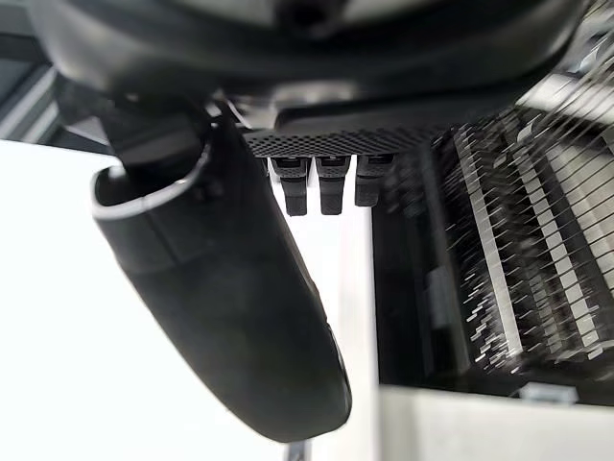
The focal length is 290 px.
which of pixel (291, 236) and pixel (353, 63) does the camera see from farther away
In this photo, of pixel (291, 236) and pixel (353, 63), the more distant one is pixel (291, 236).
Which sits closer to the camera, pixel (200, 349) or pixel (400, 403), in this frame?
Of pixel (200, 349) and pixel (400, 403), the shallower in depth is pixel (200, 349).
So how much further back is pixel (362, 281) than pixel (302, 292), then? [centimeters]
Compared with pixel (302, 292), pixel (362, 281) is farther from the lens by 22 centimetres.
